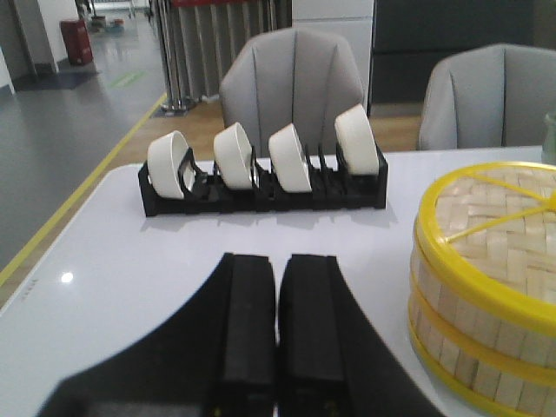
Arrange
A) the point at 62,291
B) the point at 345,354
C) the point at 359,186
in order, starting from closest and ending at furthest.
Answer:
the point at 345,354 → the point at 62,291 → the point at 359,186

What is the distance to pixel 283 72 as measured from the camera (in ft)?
4.88

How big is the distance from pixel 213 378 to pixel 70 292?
0.56 meters

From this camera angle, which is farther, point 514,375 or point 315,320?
point 514,375

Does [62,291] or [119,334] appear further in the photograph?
[62,291]

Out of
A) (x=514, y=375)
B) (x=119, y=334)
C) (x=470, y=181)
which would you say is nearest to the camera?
(x=514, y=375)

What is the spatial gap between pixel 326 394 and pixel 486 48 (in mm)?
1175

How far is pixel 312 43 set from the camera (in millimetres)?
1441

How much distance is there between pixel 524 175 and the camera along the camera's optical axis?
0.43 metres

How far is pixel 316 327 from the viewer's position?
3.43 inches

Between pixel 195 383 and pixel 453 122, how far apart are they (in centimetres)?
106.2

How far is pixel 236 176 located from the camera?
0.70 m

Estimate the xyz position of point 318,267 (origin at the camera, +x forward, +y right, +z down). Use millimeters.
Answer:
(109, 10, 20)

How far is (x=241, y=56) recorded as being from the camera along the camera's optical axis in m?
1.48

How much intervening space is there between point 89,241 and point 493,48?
1.00 m

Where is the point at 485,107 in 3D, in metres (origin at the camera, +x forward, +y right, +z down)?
(1.039, 0.500, -0.198)

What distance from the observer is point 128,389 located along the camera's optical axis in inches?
2.52

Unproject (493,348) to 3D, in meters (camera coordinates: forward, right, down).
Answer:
(0.358, 0.178, 0.133)

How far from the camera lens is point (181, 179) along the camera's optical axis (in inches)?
27.68

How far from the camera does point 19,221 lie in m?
2.35

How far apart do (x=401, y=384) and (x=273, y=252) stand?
1.785 feet

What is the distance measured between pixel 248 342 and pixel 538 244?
34.6cm

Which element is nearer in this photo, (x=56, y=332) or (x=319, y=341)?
(x=319, y=341)
